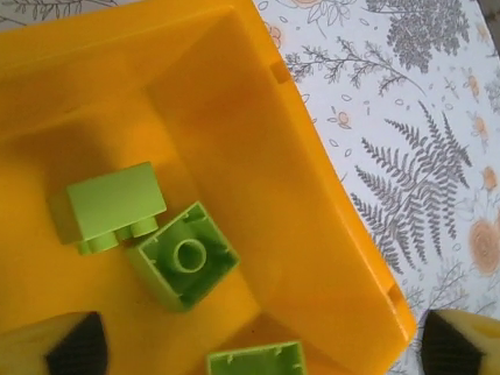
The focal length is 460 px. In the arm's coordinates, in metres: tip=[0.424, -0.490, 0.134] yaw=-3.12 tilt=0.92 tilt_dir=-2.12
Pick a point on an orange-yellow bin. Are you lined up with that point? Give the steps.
Orange-yellow bin: pixel (176, 83)
Spot straight below the gripper: (107, 317)
Error right in the image ≈ 0.010 m
Error up in the image ≈ 0.089 m
Image right, in the arm's axes = (cos(yaw), sin(yaw)) = (cos(-3.12), sin(-3.12)) = (-1.000, -0.022)
Image up, in the arm's axes = (-sin(yaw), cos(yaw)) = (0.022, -1.000)
Move = error right · image right + error up · image up = 0.010 · (-1.000, -0.022) + 0.089 · (0.022, -1.000) = (-0.008, -0.089) m
New position = tip + move = (0.424, -0.490) + (-0.008, -0.089) = (0.416, -0.579) m
Distance to move = √((-0.008)² + (-0.089)²) = 0.089 m
Lined up (within 0.02 m)? 0.089 ≥ 0.02, so no
